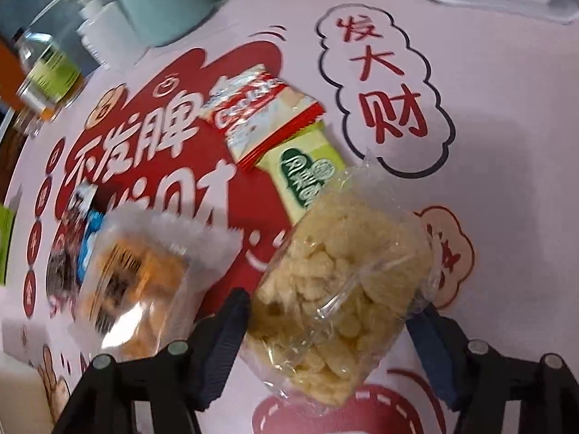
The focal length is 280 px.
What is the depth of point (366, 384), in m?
0.125
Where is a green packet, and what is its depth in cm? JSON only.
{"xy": [301, 165], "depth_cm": 15.4}
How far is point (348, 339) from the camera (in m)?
0.086
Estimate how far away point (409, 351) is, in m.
0.128
